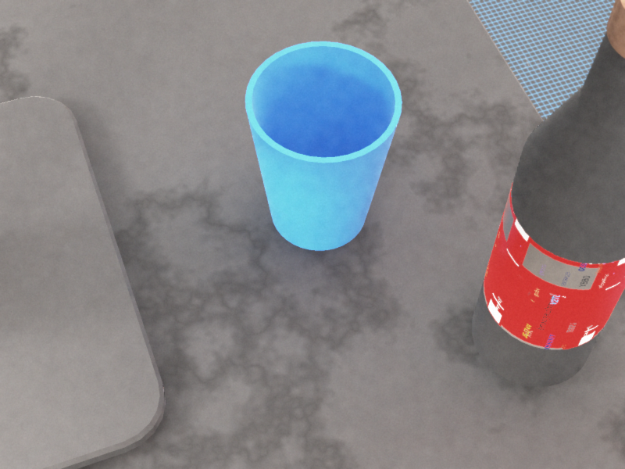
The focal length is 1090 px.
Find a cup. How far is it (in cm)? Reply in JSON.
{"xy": [322, 122], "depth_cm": 56.6}
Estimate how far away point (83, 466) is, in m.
0.503
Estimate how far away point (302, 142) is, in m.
0.575
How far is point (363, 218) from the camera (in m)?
0.566
